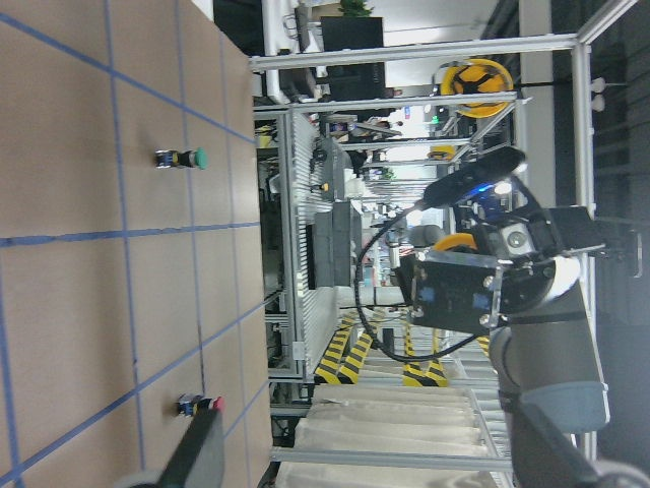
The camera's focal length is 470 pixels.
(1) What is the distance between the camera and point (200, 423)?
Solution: 13.4 centimeters
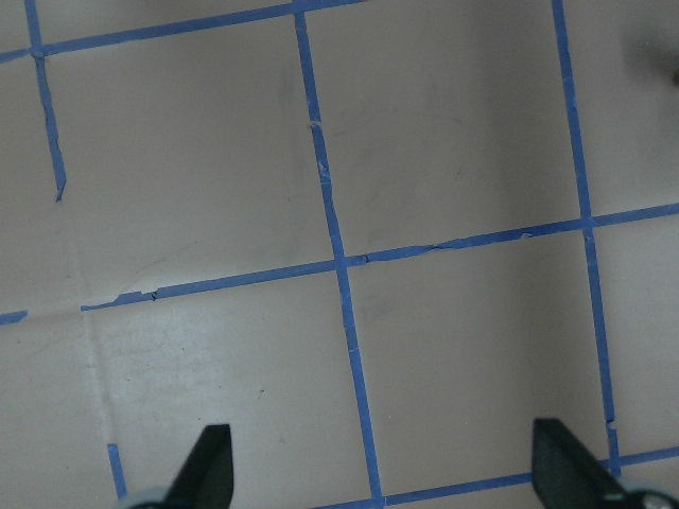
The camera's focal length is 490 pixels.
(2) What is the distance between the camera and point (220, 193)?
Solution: 46.3 centimeters
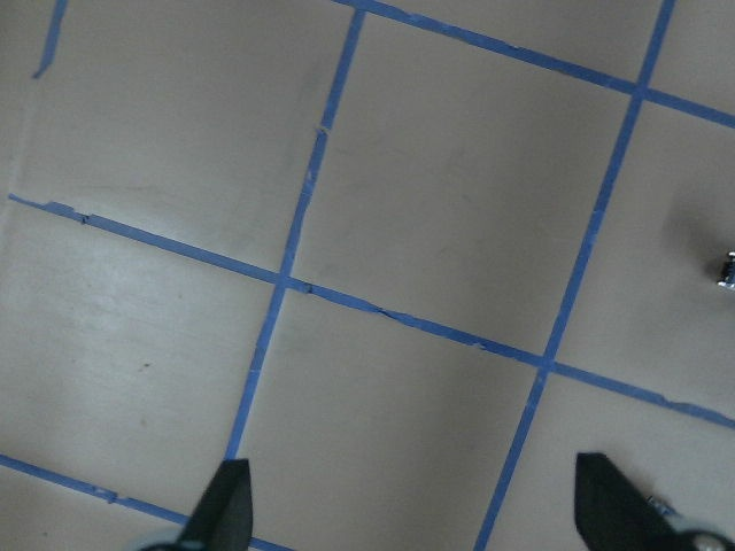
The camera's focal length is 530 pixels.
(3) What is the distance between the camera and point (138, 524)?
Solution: 49.3 centimeters
